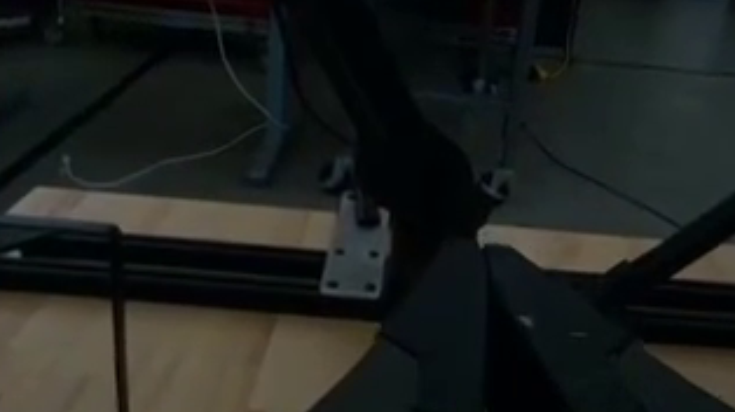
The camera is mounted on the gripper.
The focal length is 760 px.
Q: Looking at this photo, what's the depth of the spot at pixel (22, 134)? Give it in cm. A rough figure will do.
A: It's roughly 309 centimetres from the lens.
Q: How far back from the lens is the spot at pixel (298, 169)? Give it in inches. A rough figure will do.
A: Looks like 116 inches.
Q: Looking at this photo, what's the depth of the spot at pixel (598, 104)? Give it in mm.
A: It's about 3822 millimetres away.
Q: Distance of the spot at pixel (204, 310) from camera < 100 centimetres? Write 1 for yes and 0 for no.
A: 1
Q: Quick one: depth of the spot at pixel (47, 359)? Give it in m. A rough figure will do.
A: Somewhere near 0.57 metres.
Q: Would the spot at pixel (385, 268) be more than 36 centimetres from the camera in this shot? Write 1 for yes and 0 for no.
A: 1
